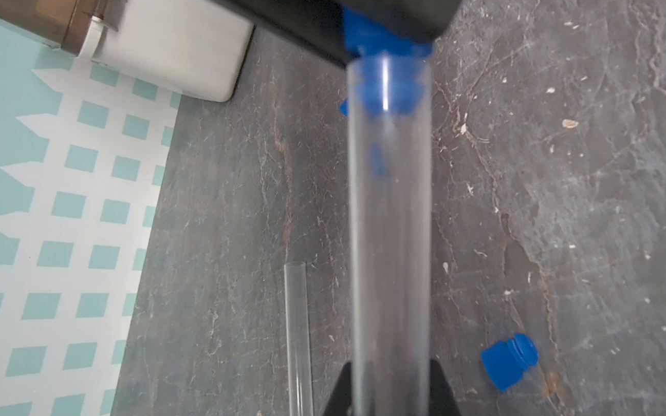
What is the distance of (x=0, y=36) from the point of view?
1.597ft

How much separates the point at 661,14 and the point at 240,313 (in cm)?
33.2

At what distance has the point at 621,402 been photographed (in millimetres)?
113

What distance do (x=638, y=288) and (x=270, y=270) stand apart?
24.5 cm

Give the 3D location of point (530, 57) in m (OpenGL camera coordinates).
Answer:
(0.100, 0.071, -0.155)

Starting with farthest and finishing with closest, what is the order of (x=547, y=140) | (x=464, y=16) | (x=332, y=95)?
(x=332, y=95) → (x=464, y=16) → (x=547, y=140)

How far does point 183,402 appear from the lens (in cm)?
37.1

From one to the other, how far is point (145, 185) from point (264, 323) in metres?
0.39

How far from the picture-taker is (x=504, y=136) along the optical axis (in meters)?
0.16

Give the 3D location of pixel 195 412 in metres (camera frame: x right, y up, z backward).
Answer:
(-0.119, -0.171, -0.348)

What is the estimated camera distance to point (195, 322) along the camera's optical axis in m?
0.38

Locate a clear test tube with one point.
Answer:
[390,233]

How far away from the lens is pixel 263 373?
0.28 metres

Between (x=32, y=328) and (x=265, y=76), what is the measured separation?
1.391 ft

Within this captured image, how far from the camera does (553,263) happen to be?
13.6 centimetres

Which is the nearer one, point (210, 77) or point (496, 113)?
point (496, 113)

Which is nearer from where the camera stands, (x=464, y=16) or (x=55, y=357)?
(x=464, y=16)

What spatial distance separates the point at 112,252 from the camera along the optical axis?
21.90 inches
